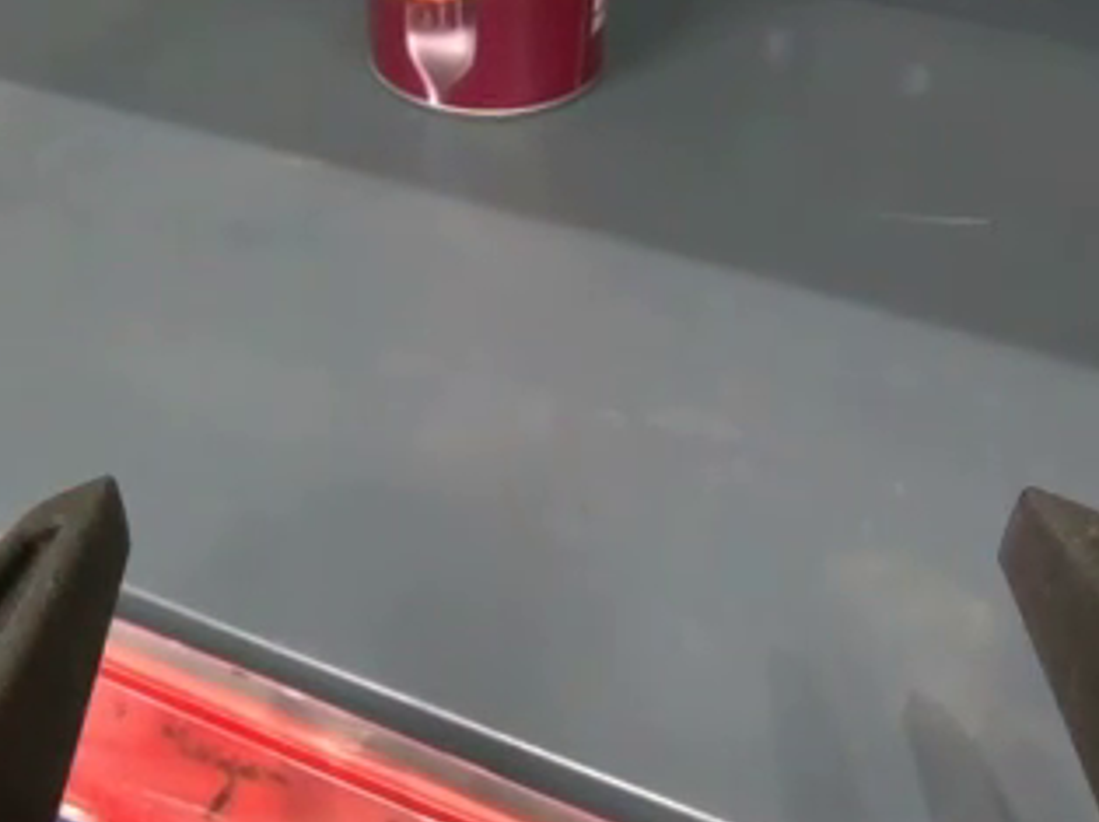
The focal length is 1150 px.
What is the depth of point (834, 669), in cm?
17.1
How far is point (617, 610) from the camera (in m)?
0.179
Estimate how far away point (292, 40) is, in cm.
28.6
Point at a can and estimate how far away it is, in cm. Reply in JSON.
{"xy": [491, 15], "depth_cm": 26.3}
